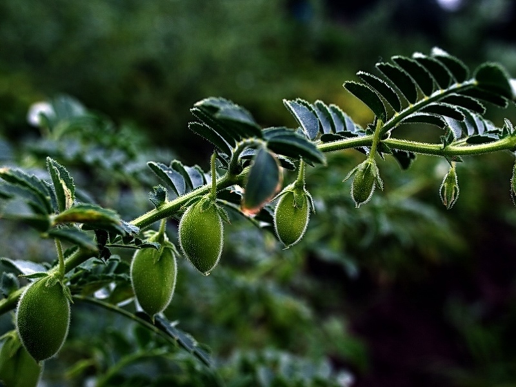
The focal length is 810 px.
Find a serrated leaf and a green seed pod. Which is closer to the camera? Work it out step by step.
Serrated leaf: at (231, 117), depth ~ 20.1 cm
Green seed pod: at (43, 318), depth ~ 22.6 cm
Comparison: 20.1 < 22.6
Answer: serrated leaf
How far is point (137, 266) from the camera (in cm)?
24.2
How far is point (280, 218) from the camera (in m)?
0.236
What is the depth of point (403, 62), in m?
0.231
